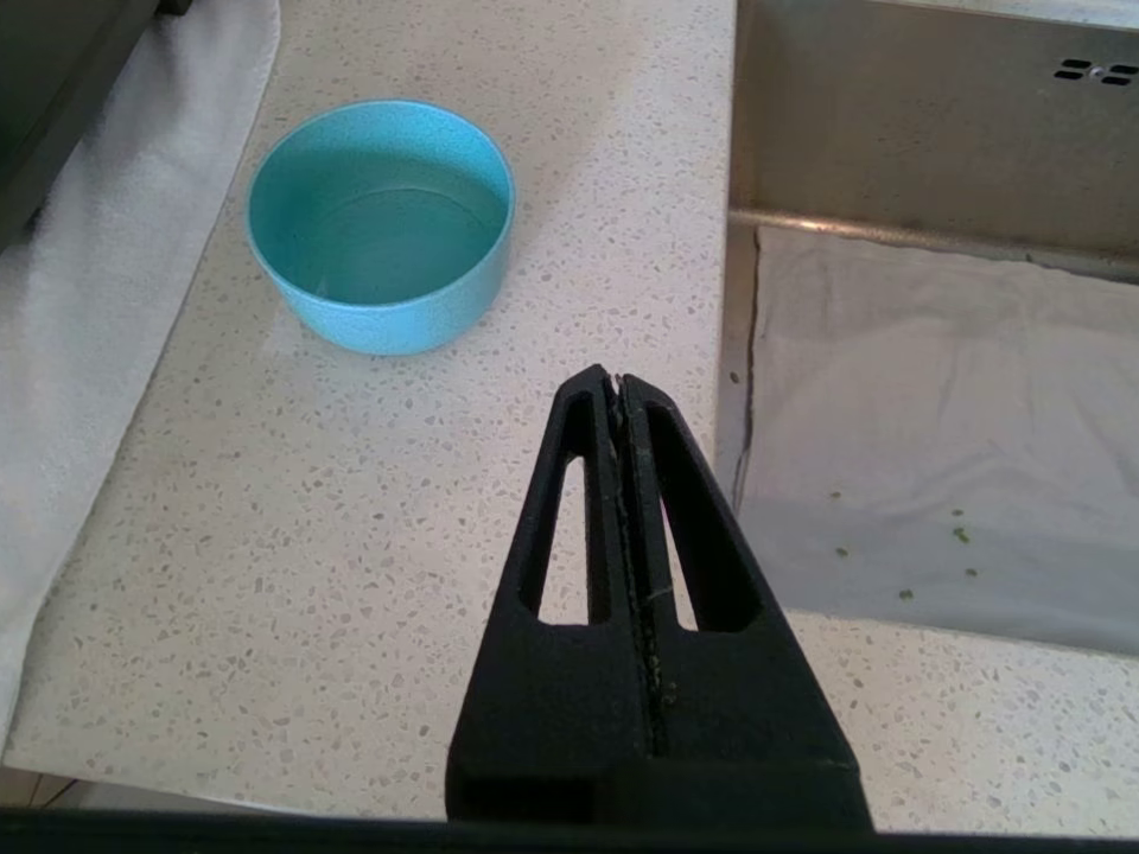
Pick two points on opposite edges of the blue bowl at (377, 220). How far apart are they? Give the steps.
Actual span: about 10.5 cm
Edge pixels: (359, 352), (395, 100)
Apparent span = sqrt((395 - 359)^2 + (352 - 100)^2) = 255 px
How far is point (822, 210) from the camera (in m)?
0.61
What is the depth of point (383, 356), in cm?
34.2
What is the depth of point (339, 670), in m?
0.29
